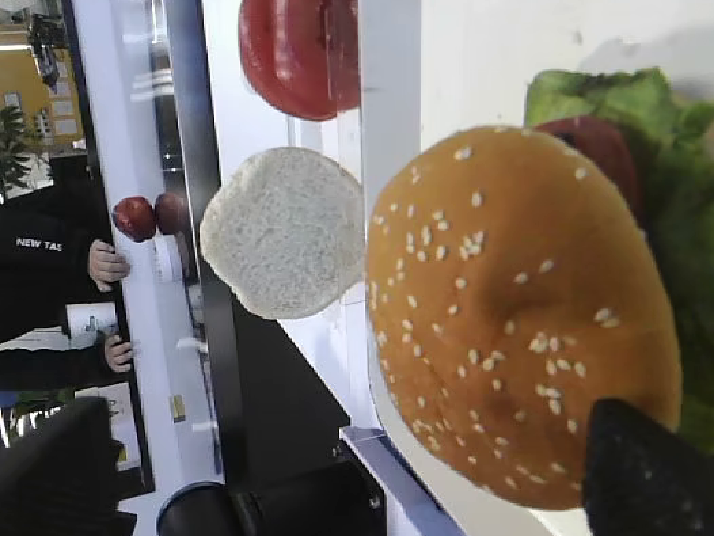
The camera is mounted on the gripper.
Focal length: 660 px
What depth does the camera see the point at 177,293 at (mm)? approximately 1605 mm
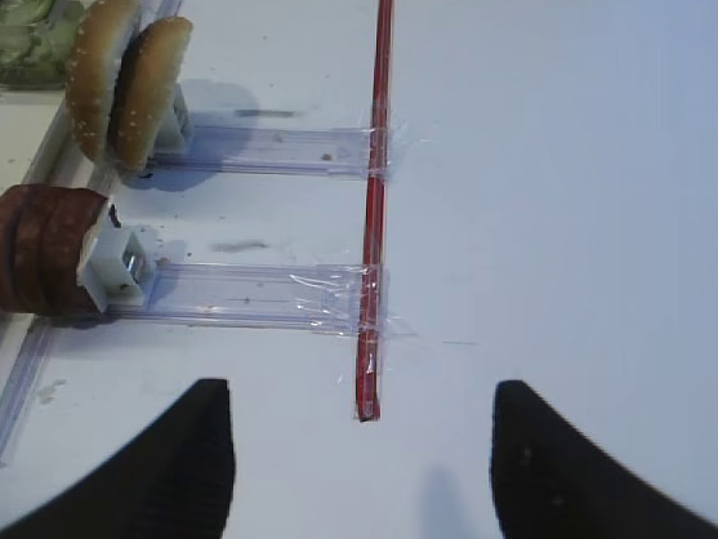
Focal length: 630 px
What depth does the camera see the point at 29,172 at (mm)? approximately 354 mm
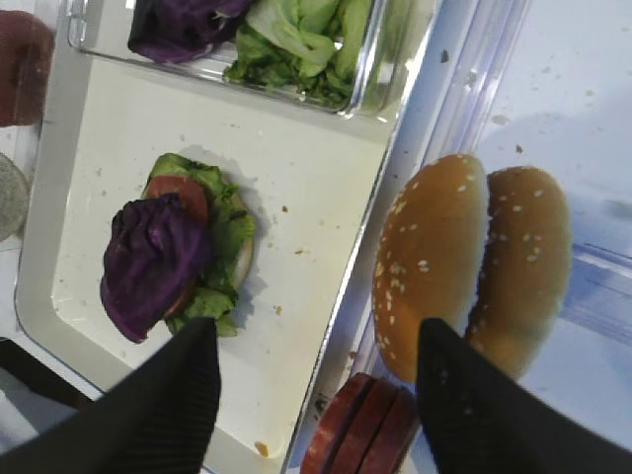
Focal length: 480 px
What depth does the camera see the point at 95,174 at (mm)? approximately 357 mm
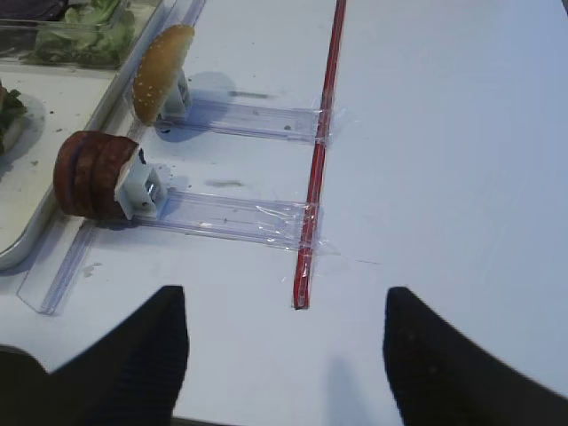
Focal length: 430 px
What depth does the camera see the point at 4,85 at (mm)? approximately 424 mm
